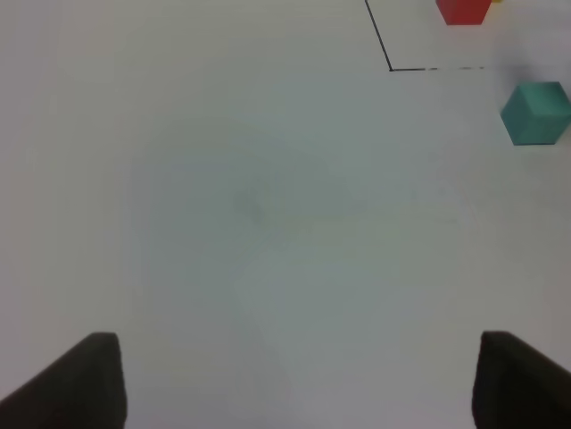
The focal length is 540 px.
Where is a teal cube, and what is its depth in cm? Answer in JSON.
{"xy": [536, 115], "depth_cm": 44.2}
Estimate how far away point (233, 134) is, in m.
0.46
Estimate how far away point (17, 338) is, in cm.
34.3
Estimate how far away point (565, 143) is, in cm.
47.1
